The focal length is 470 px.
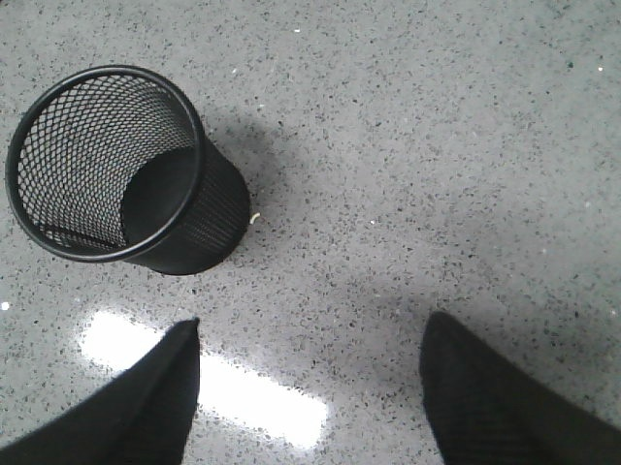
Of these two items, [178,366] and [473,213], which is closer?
[178,366]

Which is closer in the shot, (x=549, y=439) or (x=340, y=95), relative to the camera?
(x=549, y=439)

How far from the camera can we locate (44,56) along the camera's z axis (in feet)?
1.088

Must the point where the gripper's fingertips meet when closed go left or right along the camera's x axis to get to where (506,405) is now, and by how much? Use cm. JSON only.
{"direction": "right", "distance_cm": 2.9}

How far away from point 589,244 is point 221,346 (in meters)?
0.216

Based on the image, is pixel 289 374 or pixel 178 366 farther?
pixel 289 374

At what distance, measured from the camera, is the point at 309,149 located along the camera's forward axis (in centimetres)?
29.8

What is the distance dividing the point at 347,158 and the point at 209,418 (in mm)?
172

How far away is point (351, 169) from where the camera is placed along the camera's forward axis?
0.292m

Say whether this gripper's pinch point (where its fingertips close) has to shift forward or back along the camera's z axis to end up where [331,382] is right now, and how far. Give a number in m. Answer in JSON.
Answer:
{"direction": "forward", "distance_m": 0.149}

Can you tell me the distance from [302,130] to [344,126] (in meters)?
0.027

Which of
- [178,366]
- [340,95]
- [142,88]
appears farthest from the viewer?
[340,95]

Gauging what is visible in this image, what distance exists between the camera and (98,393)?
0.081 metres

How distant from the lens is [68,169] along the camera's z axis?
0.803ft

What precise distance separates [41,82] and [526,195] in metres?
0.323

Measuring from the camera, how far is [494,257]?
0.272 m

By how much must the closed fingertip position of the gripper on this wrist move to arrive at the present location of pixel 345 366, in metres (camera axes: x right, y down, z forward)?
(0.017, 0.049, 0.150)

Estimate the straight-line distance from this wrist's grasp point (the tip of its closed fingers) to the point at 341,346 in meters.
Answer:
0.158

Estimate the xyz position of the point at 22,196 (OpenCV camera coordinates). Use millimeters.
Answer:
(-129, -12, 213)

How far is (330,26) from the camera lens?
1.037 feet

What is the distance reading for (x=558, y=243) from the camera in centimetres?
27.0

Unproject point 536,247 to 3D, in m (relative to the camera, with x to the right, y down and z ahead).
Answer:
(0.126, 0.014, 0.271)

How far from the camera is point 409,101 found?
0.979 feet

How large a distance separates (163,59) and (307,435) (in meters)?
0.254

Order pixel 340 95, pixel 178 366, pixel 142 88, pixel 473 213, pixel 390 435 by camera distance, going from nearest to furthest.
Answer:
1. pixel 178 366
2. pixel 142 88
3. pixel 390 435
4. pixel 473 213
5. pixel 340 95

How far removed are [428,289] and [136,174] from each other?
0.626 feet

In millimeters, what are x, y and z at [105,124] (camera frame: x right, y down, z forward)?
(-109, -51, 250)
